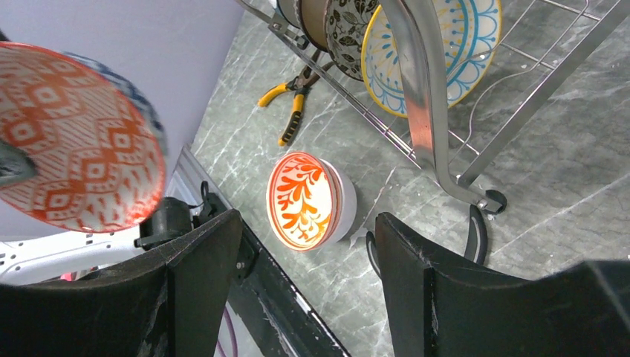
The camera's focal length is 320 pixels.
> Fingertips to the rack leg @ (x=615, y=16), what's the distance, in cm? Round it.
The separation between the fingertips and the rack leg @ (x=615, y=16) measures 29cm.
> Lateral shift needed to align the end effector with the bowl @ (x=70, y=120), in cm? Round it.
Compared with the fingertips, the bowl @ (x=70, y=120) sits off to the side by 12cm left.
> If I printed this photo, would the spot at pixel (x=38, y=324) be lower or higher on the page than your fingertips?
In the photo, the spot at pixel (x=38, y=324) appears lower than the fingertips.
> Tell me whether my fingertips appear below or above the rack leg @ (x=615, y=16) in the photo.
The fingertips appear below the rack leg @ (x=615, y=16) in the photo.
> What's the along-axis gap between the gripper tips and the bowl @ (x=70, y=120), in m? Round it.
The bowl @ (x=70, y=120) lies ahead of the gripper tips, along the gripper axis, by 0.05m.
